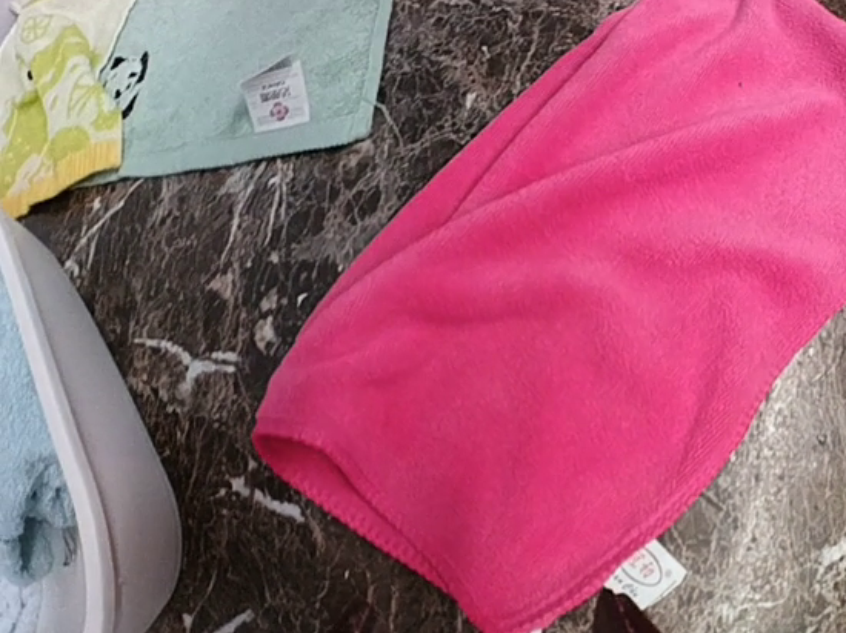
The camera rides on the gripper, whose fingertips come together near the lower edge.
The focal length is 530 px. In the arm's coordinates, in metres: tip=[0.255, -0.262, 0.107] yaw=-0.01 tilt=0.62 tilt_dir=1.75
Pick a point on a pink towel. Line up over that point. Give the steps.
Pink towel: pixel (548, 355)
Spot straight below the gripper: (523, 545)
Gap right in the image ≈ 0.010 m
Gap up in the image ≈ 0.065 m
Image right, in the arm's axes = (cos(yaw), sin(yaw)) = (cos(-0.01), sin(-0.01)) = (1.000, -0.010)
Image up, in the arm's axes = (-sin(yaw), cos(yaw)) = (0.010, 1.000)
Move = gap right · image right + gap up · image up = 0.010 · (1.000, -0.010) + 0.065 · (0.010, 1.000) = (0.011, 0.065) m
New position = tip + move = (0.255, -0.262) + (0.011, 0.065) = (0.266, -0.197) m
Distance to move = √(0.011² + 0.065²) = 0.066 m
Lined up already (within 0.02 m)? 0.066 ≥ 0.02, so no
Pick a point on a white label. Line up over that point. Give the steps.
White label: pixel (274, 94)
Spot straight below the gripper: (523, 545)
Gap right in the image ≈ -0.109 m
Gap up in the image ≈ 0.194 m
Image right, in the arm's axes = (cos(yaw), sin(yaw)) = (cos(-0.01), sin(-0.01)) = (1.000, -0.010)
Image up, in the arm's axes = (-sin(yaw), cos(yaw)) = (0.010, 1.000)
Move = gap right · image right + gap up · image up = -0.109 · (1.000, -0.010) + 0.194 · (0.010, 1.000) = (-0.107, 0.195) m
New position = tip + move = (0.255, -0.262) + (-0.107, 0.195) = (0.148, -0.067) m
Distance to move = √((-0.107)² + 0.195²) = 0.222 m
Lined up already (within 0.02 m)? 0.222 ≥ 0.02, so no
